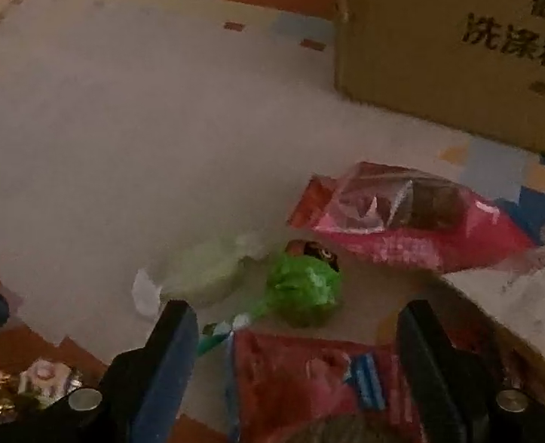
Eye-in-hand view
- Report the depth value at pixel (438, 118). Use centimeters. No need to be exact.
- Maybe 19 centimeters.
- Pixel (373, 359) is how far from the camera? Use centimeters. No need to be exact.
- 12 centimeters, roughly.
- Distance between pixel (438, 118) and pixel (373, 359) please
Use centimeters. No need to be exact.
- Around 12 centimeters.
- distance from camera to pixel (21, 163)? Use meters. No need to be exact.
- About 0.21 meters.
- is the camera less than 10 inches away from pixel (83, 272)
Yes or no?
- Yes.
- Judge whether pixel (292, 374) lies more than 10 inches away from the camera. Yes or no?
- No.
